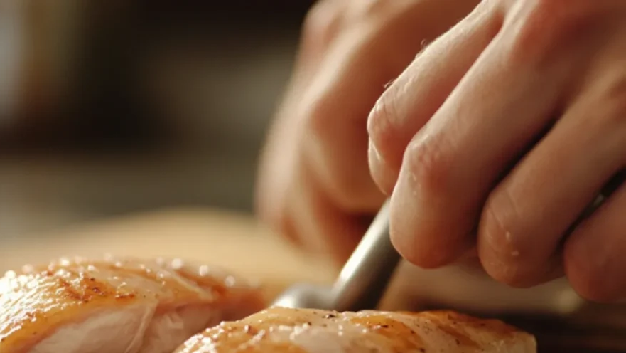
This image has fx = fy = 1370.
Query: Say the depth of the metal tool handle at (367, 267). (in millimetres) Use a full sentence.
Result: The estimated depth of the metal tool handle at (367, 267) from the camera is 535 mm.
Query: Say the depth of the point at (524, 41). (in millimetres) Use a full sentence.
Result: The estimated depth of the point at (524, 41) from the camera is 438 mm.
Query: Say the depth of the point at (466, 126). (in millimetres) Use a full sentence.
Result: The estimated depth of the point at (466, 126) from the camera is 447 mm.
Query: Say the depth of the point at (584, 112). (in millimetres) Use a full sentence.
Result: The estimated depth of the point at (584, 112) from the camera is 438 mm.
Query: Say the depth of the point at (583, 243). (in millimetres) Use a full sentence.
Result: The estimated depth of the point at (583, 243) from the camera is 455 mm.
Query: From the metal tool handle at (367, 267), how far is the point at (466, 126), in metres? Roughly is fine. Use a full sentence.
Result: The distance from the metal tool handle at (367, 267) to the point at (466, 126) is 0.10 m.
